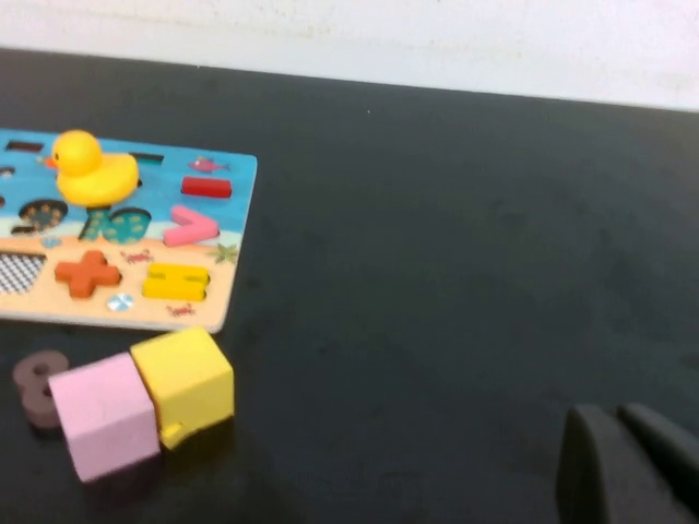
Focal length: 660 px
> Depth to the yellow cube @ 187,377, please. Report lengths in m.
approximately 0.282 m
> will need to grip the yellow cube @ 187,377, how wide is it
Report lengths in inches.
approximately 1.4 in
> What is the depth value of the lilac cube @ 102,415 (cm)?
approximately 26.4 cm
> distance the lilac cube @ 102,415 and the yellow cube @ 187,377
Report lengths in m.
approximately 0.036 m
